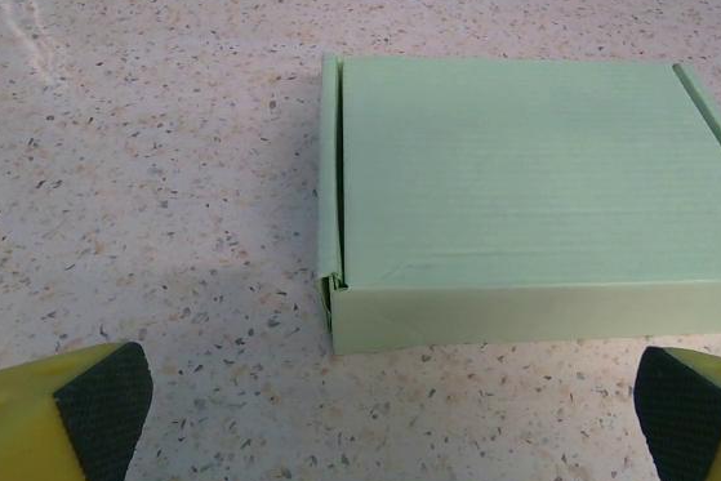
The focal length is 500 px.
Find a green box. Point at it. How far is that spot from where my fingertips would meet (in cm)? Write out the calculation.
Where the fingertips would meet: at (391, 373), depth ≈ 9.3 cm
Green box: at (552, 204), depth ≈ 16.0 cm
Ahead = object depth − fingertip depth = 16.0 − 9.3 = 6.7 cm
Right of the fingertips ≈ 5.3 cm
Down from the fingertips ≈ -2.9 cm
Distance = √(ahead² + right² + down²) = √(6.7² + 5.3² + (-2.9)²) = 9.0 cm
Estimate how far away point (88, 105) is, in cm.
23.1
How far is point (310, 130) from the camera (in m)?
0.23
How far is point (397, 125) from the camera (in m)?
0.18
